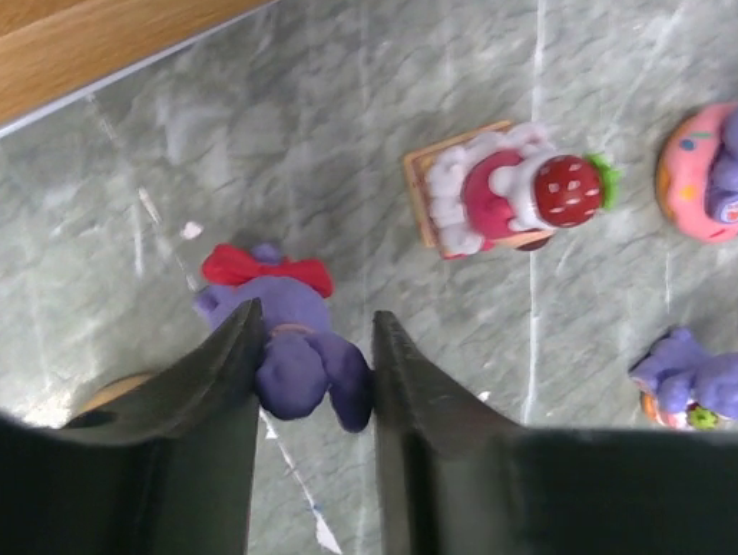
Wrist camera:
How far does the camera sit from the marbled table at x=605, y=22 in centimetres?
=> roughly 23.1 cm
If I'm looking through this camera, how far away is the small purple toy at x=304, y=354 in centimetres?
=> roughly 12.9 cm
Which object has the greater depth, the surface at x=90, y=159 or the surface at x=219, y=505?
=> the surface at x=90, y=159
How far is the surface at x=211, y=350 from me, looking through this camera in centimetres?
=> roughly 11.0 cm
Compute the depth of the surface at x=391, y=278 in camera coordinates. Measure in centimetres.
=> roughly 22.3 cm
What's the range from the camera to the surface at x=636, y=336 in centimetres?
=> roughly 27.3 cm
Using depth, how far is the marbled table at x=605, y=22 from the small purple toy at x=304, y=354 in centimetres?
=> roughly 19.6 cm
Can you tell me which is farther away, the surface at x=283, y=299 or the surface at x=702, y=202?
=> the surface at x=702, y=202
